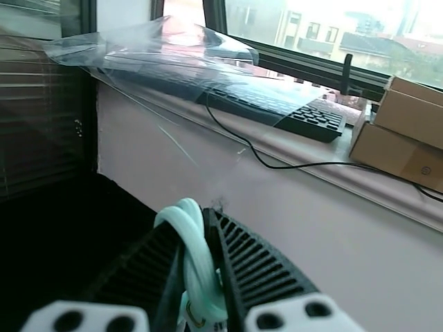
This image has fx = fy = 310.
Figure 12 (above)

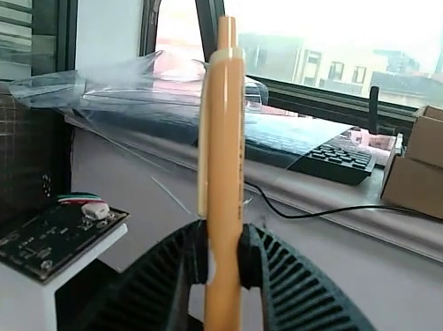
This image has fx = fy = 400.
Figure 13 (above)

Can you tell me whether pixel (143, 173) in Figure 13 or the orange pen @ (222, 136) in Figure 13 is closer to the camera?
the orange pen @ (222, 136) in Figure 13
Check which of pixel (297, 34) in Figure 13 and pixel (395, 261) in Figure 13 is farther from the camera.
pixel (297, 34) in Figure 13
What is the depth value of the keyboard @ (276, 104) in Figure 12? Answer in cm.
roughly 46.9cm
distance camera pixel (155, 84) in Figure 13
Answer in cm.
roughly 62.5cm
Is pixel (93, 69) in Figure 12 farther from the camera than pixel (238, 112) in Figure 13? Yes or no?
yes
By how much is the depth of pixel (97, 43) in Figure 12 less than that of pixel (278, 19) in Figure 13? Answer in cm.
29.8cm
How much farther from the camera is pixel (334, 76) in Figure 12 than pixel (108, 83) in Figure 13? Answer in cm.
11.6cm
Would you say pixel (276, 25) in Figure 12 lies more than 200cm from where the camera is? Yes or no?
no
